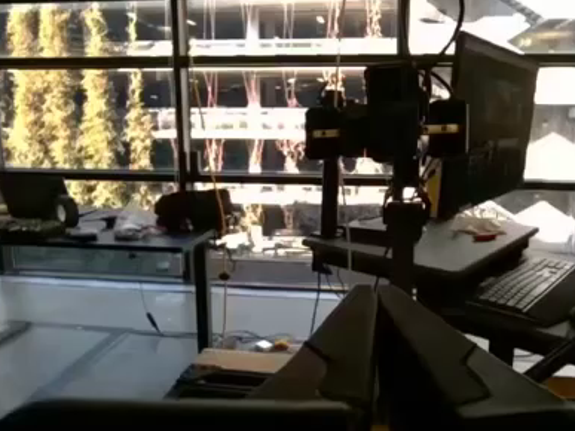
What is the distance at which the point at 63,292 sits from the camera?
3.567m

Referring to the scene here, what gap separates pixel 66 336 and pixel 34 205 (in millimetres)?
893

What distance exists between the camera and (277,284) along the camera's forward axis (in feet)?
11.133

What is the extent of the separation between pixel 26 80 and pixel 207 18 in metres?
1.387

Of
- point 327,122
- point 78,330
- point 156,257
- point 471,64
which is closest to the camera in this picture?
point 327,122

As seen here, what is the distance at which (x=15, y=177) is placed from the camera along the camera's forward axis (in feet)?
8.239

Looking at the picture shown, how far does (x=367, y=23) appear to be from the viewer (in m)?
2.937

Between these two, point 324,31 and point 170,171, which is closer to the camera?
point 324,31

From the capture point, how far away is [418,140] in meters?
0.519

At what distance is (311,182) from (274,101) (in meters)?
0.584

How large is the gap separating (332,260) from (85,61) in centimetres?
279.0

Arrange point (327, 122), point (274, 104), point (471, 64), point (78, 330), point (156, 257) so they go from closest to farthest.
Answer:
point (327, 122) → point (471, 64) → point (78, 330) → point (274, 104) → point (156, 257)

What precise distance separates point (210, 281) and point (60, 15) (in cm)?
217.8

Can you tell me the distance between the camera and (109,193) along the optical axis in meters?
3.528

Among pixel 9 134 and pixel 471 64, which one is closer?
pixel 471 64

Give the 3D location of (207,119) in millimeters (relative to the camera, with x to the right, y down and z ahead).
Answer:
(-533, -644, 3303)

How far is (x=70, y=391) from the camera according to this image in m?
2.327

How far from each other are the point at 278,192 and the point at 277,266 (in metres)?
0.531

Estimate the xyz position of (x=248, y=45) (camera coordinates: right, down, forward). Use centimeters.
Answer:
(-23.9, -107.7, 308.9)

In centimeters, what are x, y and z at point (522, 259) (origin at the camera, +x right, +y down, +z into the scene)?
(65.9, 12.3, 129.6)

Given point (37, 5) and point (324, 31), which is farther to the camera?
point (37, 5)

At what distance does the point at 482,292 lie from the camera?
105.1 centimetres

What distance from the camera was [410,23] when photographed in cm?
287.7
